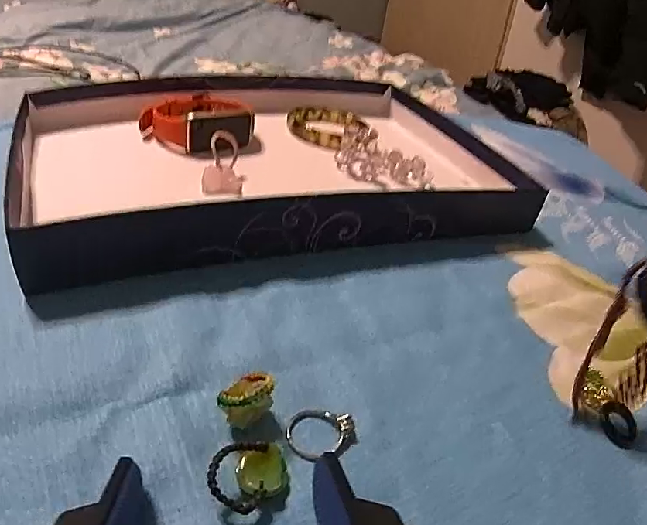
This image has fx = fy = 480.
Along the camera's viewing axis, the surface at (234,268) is 20 centimeters out.
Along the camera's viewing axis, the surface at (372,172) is 30 centimeters out.
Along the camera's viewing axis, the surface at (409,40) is 242 centimeters out.
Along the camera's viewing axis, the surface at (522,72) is 164 centimeters out.
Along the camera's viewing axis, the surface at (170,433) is 13 centimeters out.
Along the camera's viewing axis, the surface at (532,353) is 20 centimeters out.
